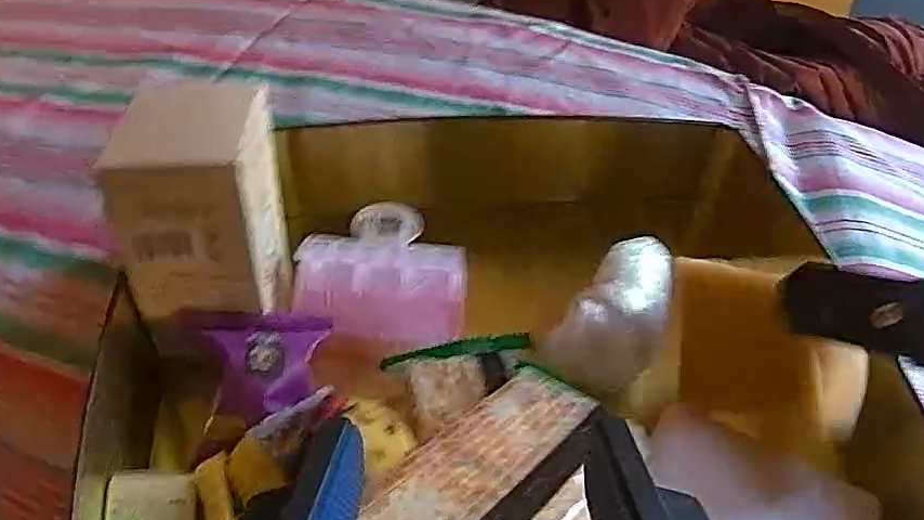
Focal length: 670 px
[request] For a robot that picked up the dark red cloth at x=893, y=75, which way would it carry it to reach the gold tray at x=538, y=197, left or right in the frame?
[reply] left
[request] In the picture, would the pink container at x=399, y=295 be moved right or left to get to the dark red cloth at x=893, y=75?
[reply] right
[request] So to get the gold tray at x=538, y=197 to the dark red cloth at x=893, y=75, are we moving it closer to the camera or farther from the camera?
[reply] farther
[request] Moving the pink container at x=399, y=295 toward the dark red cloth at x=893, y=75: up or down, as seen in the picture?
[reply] up
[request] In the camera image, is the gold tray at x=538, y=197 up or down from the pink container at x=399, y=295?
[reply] up
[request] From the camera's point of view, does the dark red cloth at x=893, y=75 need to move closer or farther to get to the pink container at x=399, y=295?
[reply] closer
